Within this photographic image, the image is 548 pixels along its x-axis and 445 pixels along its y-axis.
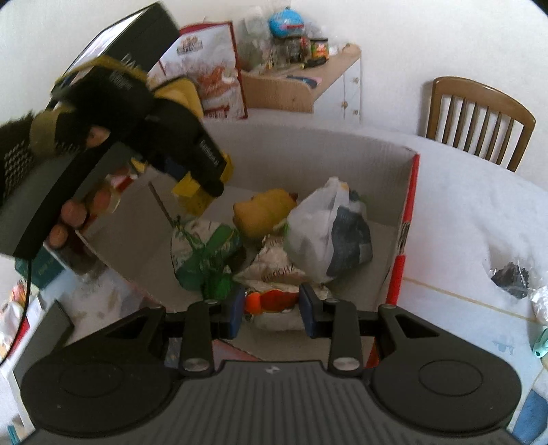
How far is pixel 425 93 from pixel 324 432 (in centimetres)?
115.0

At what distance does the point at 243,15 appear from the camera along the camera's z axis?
1.809ft

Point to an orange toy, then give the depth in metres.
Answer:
(274, 300), 0.125 metres

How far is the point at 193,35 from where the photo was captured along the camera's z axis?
362 mm

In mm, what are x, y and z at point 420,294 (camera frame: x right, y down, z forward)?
(147, 64, 224)

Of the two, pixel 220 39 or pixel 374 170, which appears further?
pixel 220 39

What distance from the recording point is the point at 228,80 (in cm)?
44.4

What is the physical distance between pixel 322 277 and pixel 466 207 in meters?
0.252

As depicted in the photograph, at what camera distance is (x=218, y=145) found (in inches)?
12.95

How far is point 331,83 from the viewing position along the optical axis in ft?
1.960

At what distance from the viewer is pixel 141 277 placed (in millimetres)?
283

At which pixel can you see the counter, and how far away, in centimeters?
(462, 205), 28.5 centimeters

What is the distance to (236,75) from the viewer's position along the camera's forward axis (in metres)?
0.442

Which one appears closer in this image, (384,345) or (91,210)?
(384,345)

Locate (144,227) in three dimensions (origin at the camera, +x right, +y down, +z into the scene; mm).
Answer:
(-165, -5, 292)

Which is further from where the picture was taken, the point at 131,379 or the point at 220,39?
the point at 220,39

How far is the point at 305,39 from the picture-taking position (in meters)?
0.704

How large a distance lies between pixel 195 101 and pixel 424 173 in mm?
424

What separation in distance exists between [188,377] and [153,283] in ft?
0.845
